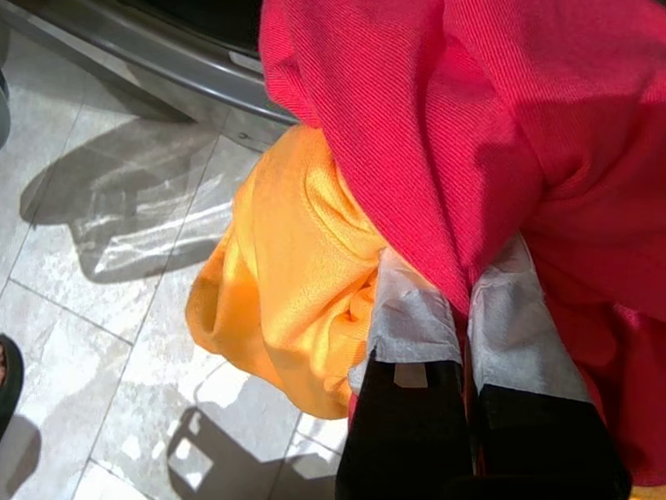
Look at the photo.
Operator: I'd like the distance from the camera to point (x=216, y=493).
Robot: Approximately 0.838 meters.
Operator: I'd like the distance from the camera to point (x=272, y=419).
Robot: Approximately 0.819 meters.
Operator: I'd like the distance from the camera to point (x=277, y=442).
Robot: Approximately 0.810 meters.
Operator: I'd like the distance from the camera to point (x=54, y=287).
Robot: Approximately 1.046 meters.
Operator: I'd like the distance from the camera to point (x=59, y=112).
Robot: Approximately 1.114 meters.
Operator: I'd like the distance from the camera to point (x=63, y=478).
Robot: Approximately 0.966 meters.
